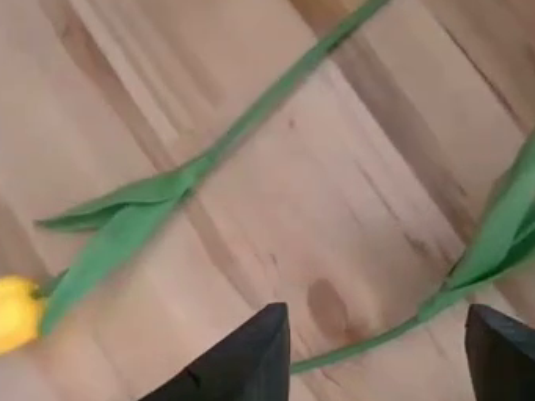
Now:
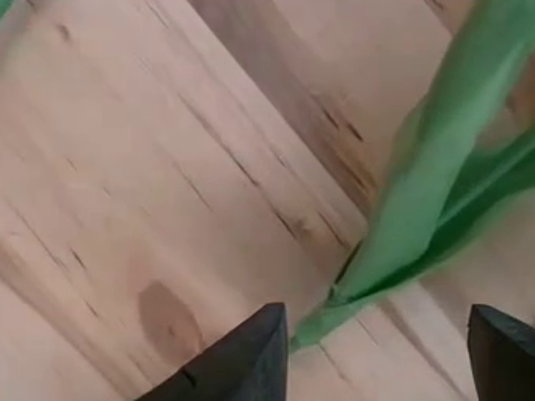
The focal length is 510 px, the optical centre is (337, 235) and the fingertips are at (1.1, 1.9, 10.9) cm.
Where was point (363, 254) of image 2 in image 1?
[461, 264]
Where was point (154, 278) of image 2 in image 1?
[321, 275]
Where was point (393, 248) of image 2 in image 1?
[478, 260]
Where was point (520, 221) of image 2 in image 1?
out of view
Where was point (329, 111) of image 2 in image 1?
[446, 177]
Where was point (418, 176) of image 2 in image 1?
[497, 215]
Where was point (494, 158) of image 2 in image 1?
out of view
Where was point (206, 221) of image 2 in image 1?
[360, 240]
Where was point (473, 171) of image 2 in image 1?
[532, 215]
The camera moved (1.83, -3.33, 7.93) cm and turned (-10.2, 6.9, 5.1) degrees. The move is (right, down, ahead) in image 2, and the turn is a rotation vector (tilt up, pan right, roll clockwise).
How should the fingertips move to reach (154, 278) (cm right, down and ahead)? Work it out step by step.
Same point in image 1: (321, 275)
Lens distortion: small
With the camera's turn undone = (321, 275) rotated by (10.2, -6.9, -5.1) degrees = (258, 188)
Shift in x = 258 - 154 = 104 px
Pixels from centre = 258 - 337 = -79 px
Depth = (focal length * move right - pixels from centre * move ahead) / shift = (510 * 1.83 - (-79) * 7.93) / 104 = (933.3 - (-626.47)) / 104 = 1559.77 / 104 = 15.0 cm
Right of the camera = (x - centre x) * depth / focal length = (154 - 337) * 15.0 / 510 = -5.4 cm
Down from the camera = (y - centre y) * depth / focal length = (278 - 235) * 15.0 / 510 = 1.3 cm
Offset = (right, down, depth) - fingertips = (-5.4, 1.3, 15.0) - (1.1, 1.9, 10.9) = (-6.5, -0.6, 4.1) cm
Between the fingers? no
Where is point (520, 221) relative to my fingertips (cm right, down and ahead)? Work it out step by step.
Same point in image 1: out of view, so can't triangulate
Depth: about 13.0 cm
Right of the camera = (x - centre x) * depth / focal length = (520 - 337) * 13.0 / 510 = 4.7 cm
Down from the camera = (y - centre y) * depth / focal length = (221 - 235) * 13.0 / 510 = -0.4 cm
Offset = (right, down, depth) - fingertips = (4.7, -0.4, 13.0) - (1.1, 1.9, 10.9) = (3.6, -2.3, 2.1) cm
Between the fingers? no
